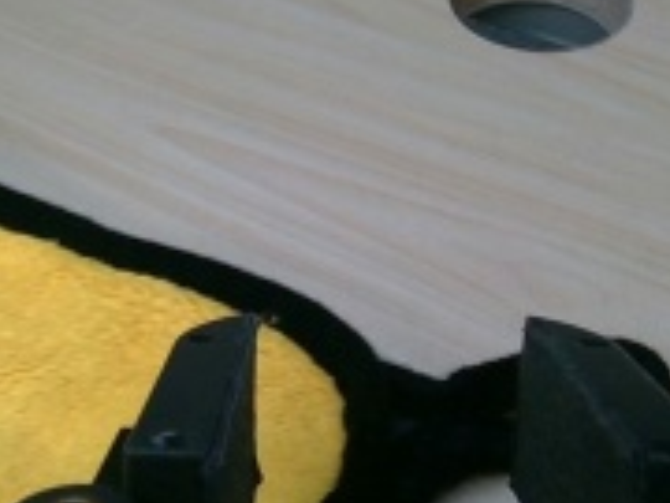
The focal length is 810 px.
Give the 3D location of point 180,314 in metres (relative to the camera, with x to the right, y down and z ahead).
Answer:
(-0.031, 0.013, 0.162)

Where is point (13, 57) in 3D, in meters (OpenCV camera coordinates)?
(-0.091, -0.054, 0.229)

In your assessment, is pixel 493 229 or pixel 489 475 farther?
pixel 493 229

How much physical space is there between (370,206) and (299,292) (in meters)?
0.029

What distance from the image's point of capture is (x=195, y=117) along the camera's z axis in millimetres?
210

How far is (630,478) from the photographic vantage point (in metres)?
0.069

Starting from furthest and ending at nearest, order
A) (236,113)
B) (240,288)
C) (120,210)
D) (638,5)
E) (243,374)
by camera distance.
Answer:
1. (638,5)
2. (236,113)
3. (120,210)
4. (240,288)
5. (243,374)

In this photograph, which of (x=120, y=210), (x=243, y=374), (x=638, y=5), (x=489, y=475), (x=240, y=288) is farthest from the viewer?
(x=638, y=5)

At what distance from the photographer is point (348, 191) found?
191 mm

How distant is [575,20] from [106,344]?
0.170 metres

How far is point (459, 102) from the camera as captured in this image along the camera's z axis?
8.25 inches

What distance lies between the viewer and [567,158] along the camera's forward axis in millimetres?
196

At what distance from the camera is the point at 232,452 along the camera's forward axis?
0.076 metres

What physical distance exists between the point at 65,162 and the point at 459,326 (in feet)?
0.347

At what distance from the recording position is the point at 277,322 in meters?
0.162

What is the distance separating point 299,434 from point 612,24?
0.538 feet

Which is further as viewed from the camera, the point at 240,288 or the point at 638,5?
the point at 638,5

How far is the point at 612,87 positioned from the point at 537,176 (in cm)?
3.9

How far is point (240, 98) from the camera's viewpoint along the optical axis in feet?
0.701

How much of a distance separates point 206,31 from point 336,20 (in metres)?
0.037

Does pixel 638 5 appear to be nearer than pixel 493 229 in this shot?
No

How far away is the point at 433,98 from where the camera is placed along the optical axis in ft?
0.691

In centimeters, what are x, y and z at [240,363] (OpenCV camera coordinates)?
(-1.0, 1.2, 8.7)
